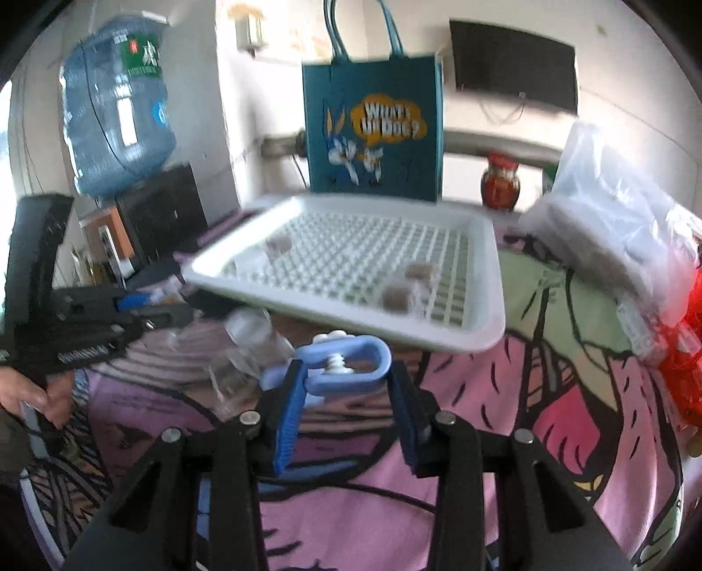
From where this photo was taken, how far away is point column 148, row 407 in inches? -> 6.3 inches.
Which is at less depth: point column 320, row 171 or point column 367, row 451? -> Point column 367, row 451.
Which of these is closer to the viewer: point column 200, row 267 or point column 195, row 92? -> Point column 200, row 267.
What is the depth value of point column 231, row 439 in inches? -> 2.5 inches.
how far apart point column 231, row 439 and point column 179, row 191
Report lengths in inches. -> 22.9 inches.
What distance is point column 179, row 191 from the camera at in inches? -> 18.3 inches.
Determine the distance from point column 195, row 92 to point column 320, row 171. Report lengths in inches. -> 14.4 inches.
